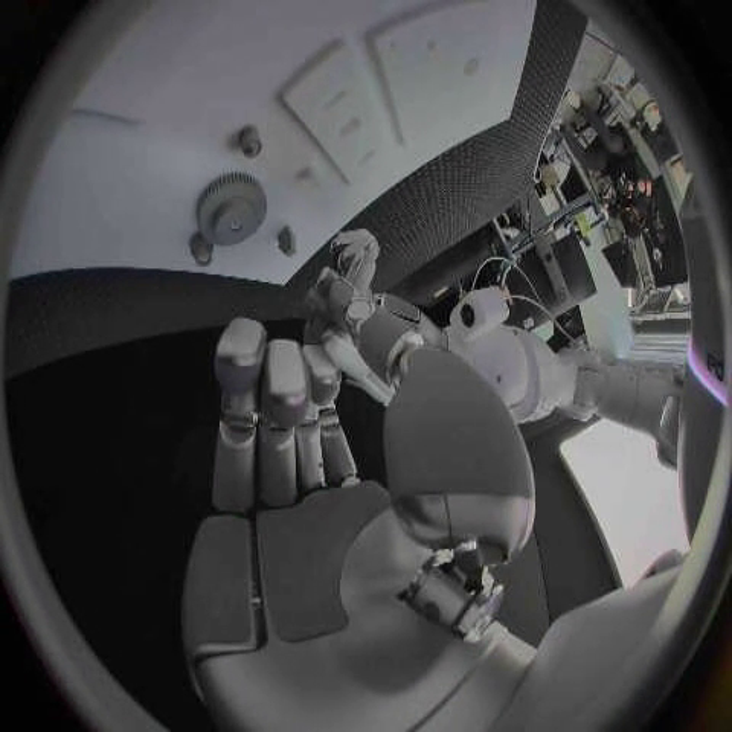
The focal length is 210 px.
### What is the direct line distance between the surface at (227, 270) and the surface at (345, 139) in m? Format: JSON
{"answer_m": 0.171}

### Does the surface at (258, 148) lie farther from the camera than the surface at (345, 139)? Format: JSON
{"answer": false}

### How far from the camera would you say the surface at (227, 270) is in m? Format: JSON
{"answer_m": 0.203}

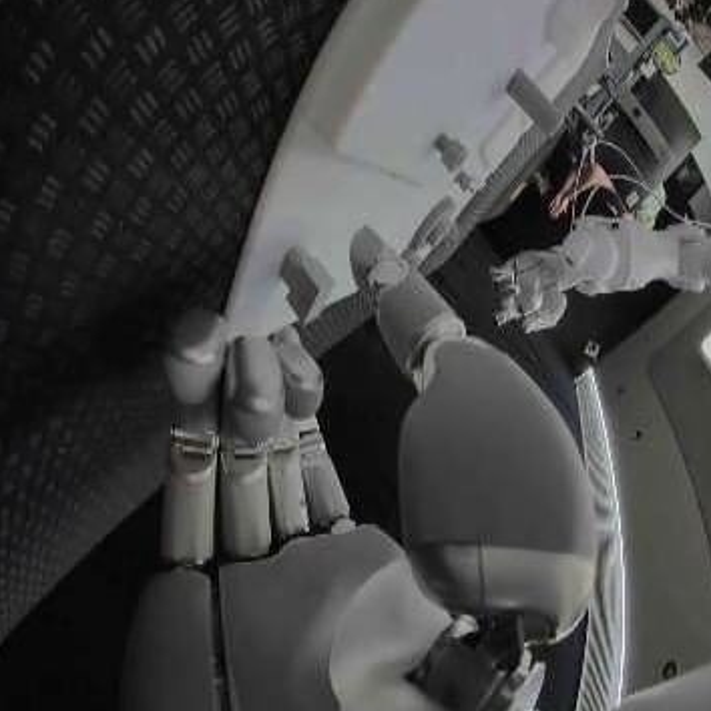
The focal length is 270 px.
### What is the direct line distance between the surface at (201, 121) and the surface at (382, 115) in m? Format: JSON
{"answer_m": 0.055}

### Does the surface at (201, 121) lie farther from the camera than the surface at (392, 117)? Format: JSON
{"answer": false}

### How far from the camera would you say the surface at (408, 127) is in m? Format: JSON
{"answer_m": 0.093}

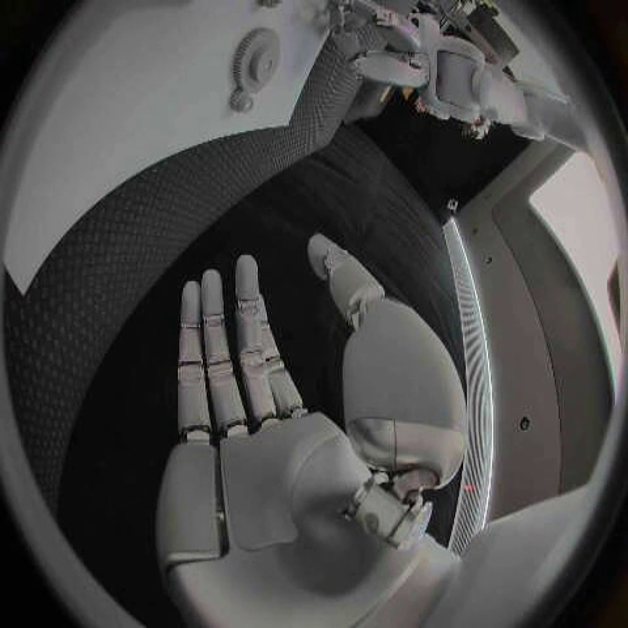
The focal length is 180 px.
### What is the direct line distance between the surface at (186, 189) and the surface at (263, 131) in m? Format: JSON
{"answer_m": 0.147}

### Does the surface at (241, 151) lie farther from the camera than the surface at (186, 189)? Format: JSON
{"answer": true}

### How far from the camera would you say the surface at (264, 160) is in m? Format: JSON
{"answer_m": 0.285}

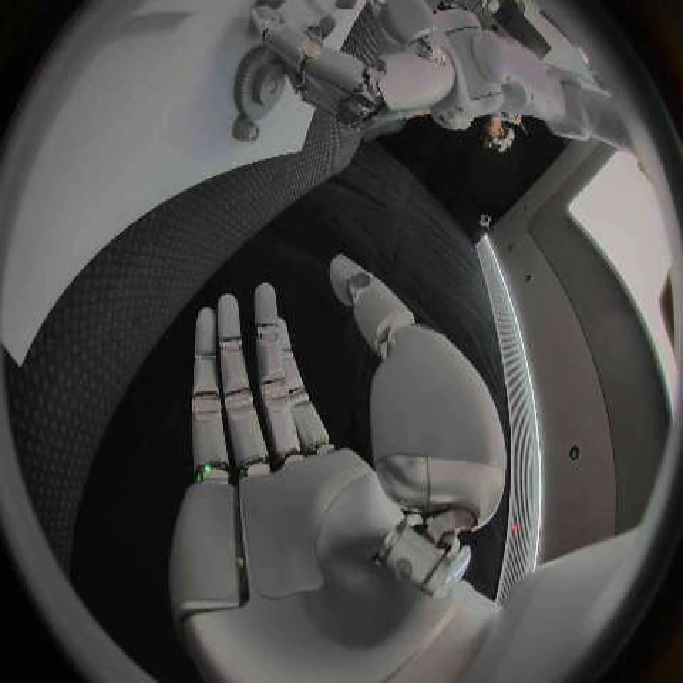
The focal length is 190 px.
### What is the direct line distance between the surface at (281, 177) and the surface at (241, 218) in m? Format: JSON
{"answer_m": 0.094}

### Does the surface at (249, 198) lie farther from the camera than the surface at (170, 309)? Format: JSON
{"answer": true}

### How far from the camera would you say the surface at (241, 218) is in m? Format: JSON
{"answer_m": 0.238}

